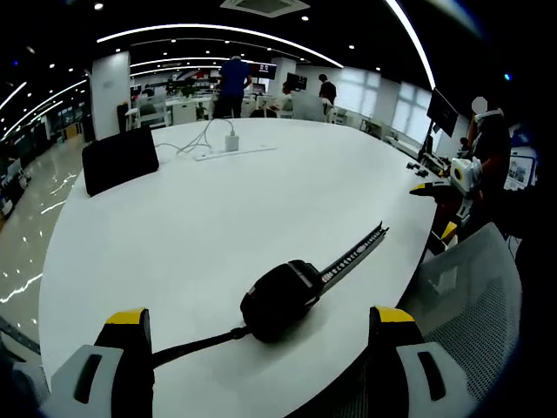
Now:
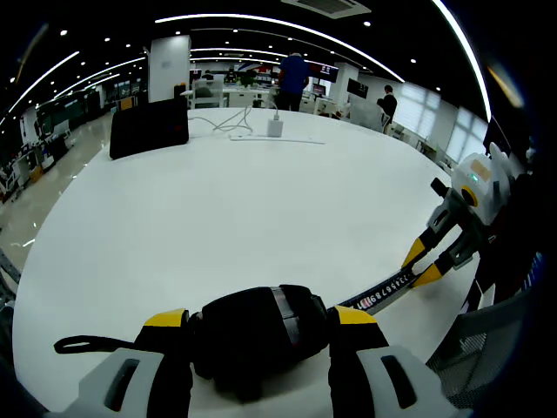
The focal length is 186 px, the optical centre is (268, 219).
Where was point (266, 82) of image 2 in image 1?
[205, 87]
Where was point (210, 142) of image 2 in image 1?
[178, 165]
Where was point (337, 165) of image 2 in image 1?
[293, 167]
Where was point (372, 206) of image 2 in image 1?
[329, 198]
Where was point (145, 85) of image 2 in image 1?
[89, 110]
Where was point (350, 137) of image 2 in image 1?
[297, 135]
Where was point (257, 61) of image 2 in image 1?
[194, 68]
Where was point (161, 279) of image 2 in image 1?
[193, 291]
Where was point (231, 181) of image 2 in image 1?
[213, 200]
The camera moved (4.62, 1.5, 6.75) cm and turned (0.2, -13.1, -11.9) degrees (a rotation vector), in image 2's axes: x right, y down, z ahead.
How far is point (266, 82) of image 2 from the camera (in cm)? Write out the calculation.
Match in image 1: (205, 87)
Lens distortion: too large to triangulate
Estimated depth ≈ 461.5 cm
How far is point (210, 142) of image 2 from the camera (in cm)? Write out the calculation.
Match in image 1: (178, 165)
Lens distortion: too large to triangulate
Estimated depth ≈ 43.3 cm
